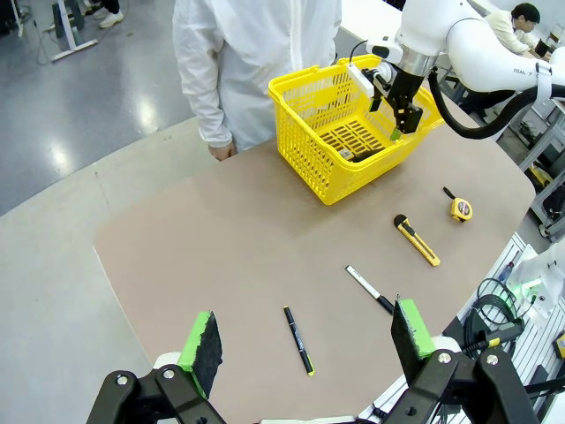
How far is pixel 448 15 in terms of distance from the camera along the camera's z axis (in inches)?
15.03

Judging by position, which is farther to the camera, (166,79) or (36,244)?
(166,79)

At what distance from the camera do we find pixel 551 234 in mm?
1840

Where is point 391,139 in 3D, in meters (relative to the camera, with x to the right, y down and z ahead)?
(0.257, -0.176, 0.697)

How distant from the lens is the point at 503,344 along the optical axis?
0.69 m

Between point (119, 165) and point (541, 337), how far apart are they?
7.183ft

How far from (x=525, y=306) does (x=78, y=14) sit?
4.20m

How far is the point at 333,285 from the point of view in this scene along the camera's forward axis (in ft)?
1.98

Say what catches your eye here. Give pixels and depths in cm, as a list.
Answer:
- pens [298,340]: 53.7 cm

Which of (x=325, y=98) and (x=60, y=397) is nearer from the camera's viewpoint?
(x=325, y=98)

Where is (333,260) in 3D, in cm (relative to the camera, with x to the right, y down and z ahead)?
(10.6, 9.1, 63.3)

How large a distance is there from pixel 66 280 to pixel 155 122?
3.779 feet

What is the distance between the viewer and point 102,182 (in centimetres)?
166.6

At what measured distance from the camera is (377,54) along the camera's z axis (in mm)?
499

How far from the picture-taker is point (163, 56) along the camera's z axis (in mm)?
2358

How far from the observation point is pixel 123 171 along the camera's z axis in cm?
172.1

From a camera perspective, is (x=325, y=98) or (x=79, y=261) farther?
(x=79, y=261)

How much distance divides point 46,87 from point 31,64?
0.64 meters
